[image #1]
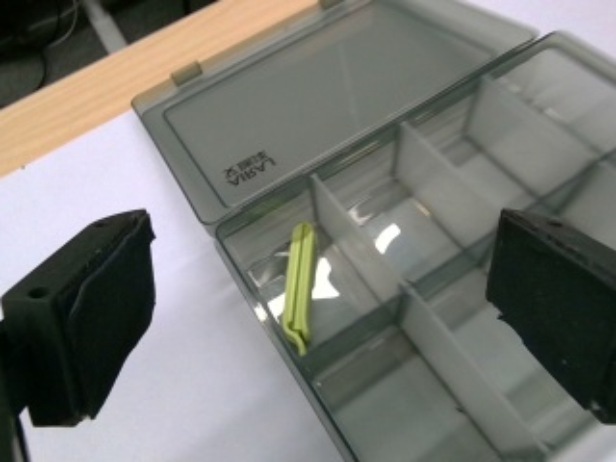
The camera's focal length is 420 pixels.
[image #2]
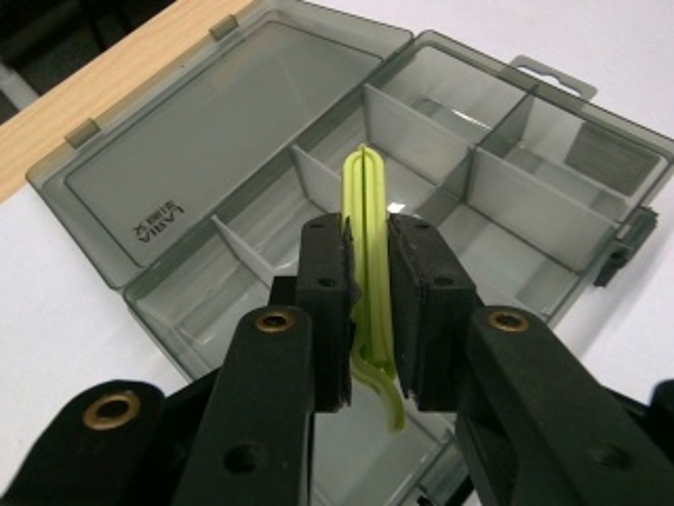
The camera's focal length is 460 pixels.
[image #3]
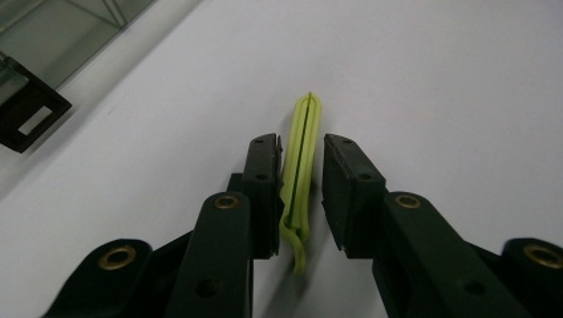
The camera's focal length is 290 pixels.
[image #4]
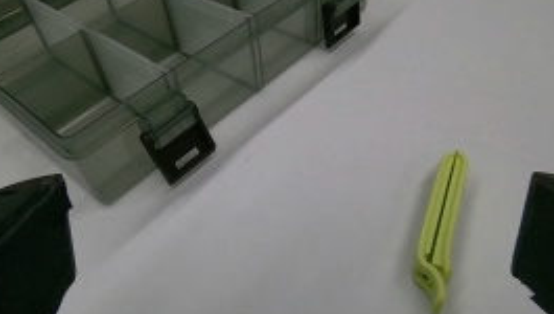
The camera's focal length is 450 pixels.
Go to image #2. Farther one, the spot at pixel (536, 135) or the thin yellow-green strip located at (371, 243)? The spot at pixel (536, 135) is farther.
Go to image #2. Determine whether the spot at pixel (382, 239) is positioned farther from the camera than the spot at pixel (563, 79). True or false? false
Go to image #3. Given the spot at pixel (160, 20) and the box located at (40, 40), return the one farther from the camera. My answer is the spot at pixel (160, 20).
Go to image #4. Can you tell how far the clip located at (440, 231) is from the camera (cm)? I'd say 15.3 centimetres.
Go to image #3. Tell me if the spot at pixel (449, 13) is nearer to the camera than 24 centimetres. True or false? true
